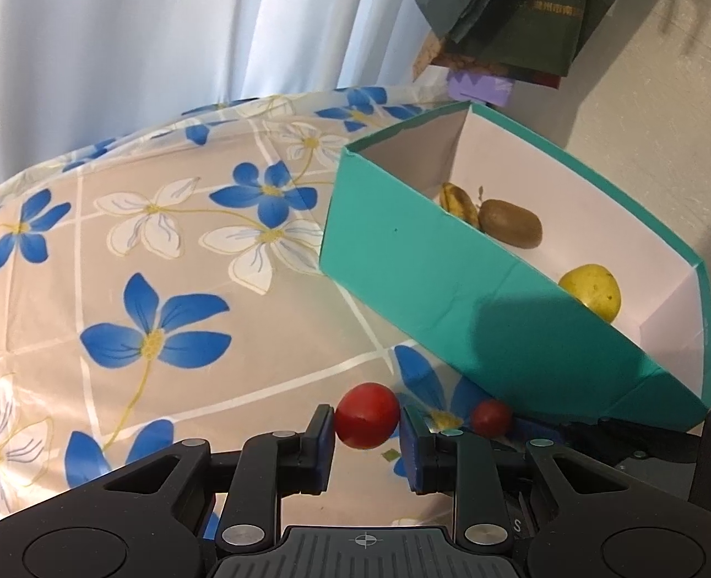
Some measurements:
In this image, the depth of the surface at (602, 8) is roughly 334 mm.
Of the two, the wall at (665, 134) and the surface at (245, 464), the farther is the wall at (665, 134).
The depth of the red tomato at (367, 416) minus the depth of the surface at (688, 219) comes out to -339 mm.
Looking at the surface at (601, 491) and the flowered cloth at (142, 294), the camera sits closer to the surface at (601, 491).
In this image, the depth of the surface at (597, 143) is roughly 550 mm.
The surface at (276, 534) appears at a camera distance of 61 mm.
